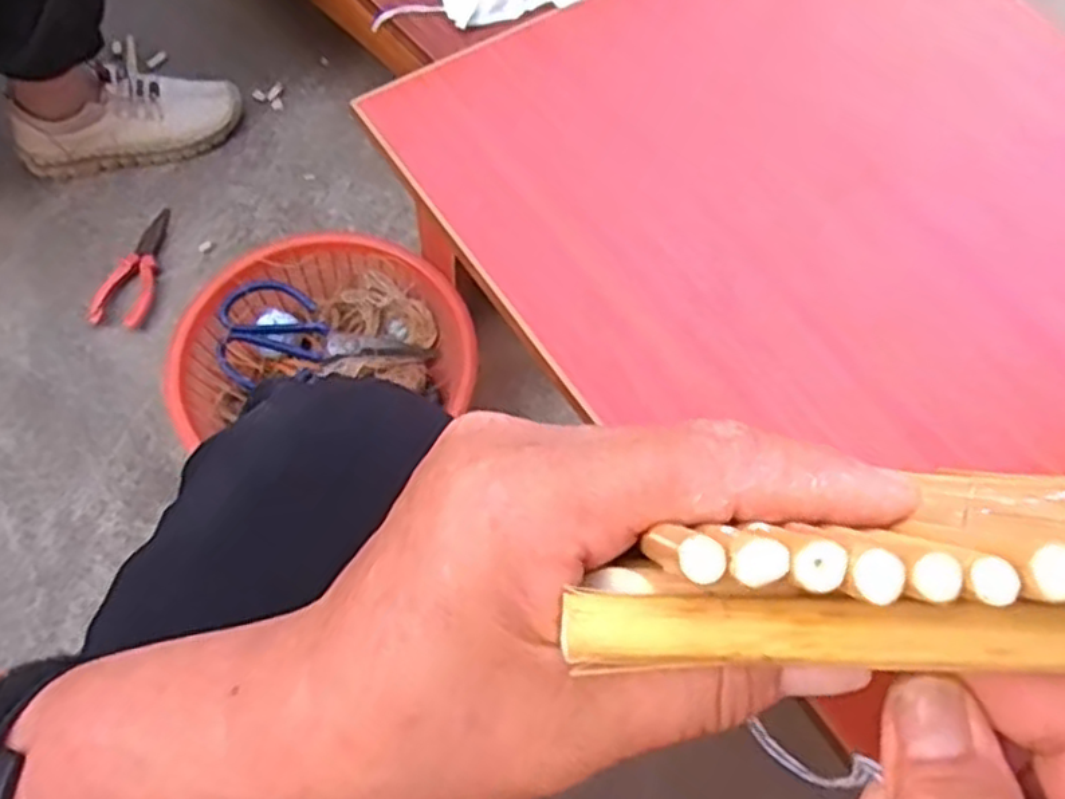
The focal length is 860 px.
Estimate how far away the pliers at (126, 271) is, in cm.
90.0
